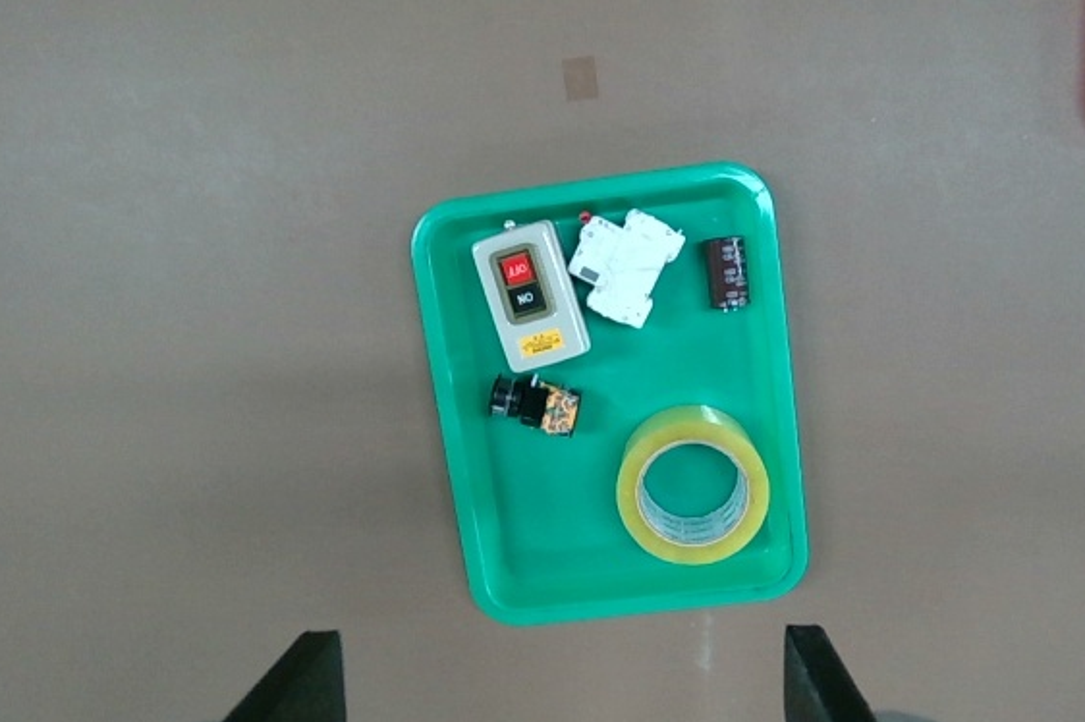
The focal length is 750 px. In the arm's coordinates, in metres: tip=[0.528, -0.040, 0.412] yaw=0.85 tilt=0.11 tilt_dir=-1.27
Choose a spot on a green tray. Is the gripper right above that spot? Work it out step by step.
Green tray: at (570, 547)
Spot straight below the gripper: (631, 343)
Gap right in the image ≈ -0.052 m
Gap up in the image ≈ -0.165 m
Image right, in the arm's axes = (cos(yaw), sin(yaw)) = (cos(0.85), sin(0.85)) = (0.660, 0.751)
Image up, in the arm's axes = (-sin(yaw), cos(yaw)) = (-0.751, 0.660)
Move = gap right × image right + gap up × image up = -0.052 × (0.660, 0.751) + (-0.165) × (-0.751, 0.660) = (0.090, -0.148) m
Goal = tip + move = (0.528, -0.040) + (0.090, -0.148) = (0.618, -0.188) m
Length of the move = √(0.090² + (-0.148)²) = 0.173 m
Lined up (within 0.02 m)? 0.173 ≥ 0.02, so no
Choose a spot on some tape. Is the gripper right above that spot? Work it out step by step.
Tape: at (636, 502)
Spot straight below the gripper: (631, 343)
Gap right in the image ≈ 0.004 m
Gap up in the image ≈ -0.109 m
Image right, in the arm's axes = (cos(yaw), sin(yaw)) = (cos(0.85), sin(0.85)) = (0.660, 0.751)
Image up, in the arm's axes = (-sin(yaw), cos(yaw)) = (-0.751, 0.660)
Move = gap right × image right + gap up × image up = 0.004 × (0.660, 0.751) + (-0.109) × (-0.751, 0.660) = (0.084, -0.069) m
Goal = tip + move = (0.528, -0.040) + (0.084, -0.069) = (0.612, -0.109) m
Length of the move = √(0.084² + (-0.069)²) = 0.109 m
Lined up (within 0.02 m)? 0.109 ≥ 0.02, so no
